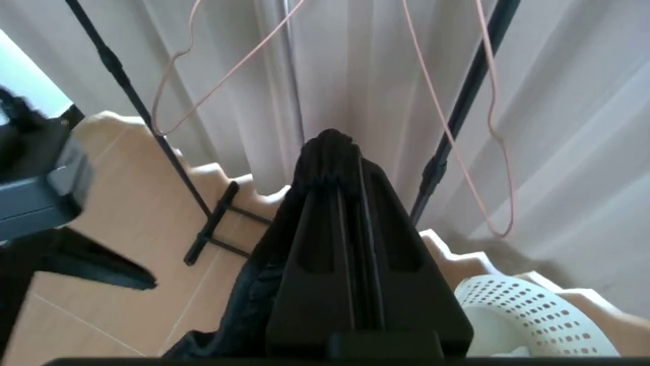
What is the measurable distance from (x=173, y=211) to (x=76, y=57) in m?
0.712

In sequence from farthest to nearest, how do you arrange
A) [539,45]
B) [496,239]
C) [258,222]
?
1. [258,222]
2. [496,239]
3. [539,45]

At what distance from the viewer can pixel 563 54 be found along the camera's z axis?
54.5cm

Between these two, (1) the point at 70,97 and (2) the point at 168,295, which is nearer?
(2) the point at 168,295

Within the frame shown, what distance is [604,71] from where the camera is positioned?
52.6cm

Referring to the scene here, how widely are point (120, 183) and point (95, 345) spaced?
709 mm

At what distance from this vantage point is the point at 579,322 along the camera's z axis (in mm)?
890

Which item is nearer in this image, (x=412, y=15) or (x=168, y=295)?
(x=412, y=15)

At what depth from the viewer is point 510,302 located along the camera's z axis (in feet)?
3.421

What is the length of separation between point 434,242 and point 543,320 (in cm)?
43.4

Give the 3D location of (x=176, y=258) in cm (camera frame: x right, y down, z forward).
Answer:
(-60.2, 30.6, 133.9)

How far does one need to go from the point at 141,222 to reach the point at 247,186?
1.570ft

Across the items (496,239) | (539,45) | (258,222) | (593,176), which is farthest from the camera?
(258,222)

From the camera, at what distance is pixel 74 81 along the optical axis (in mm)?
1487

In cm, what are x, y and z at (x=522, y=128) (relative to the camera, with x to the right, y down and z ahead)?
(42.6, -11.8, 70.3)

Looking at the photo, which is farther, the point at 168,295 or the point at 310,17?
the point at 168,295

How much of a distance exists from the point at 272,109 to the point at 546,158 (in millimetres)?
741

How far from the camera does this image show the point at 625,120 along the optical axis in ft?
1.908

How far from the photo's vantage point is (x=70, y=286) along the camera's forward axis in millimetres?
1278

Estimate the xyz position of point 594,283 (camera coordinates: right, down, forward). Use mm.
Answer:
(880, 323, 1061)

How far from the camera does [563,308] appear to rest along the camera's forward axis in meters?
0.917

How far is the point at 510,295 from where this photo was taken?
1012 millimetres

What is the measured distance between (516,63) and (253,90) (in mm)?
671
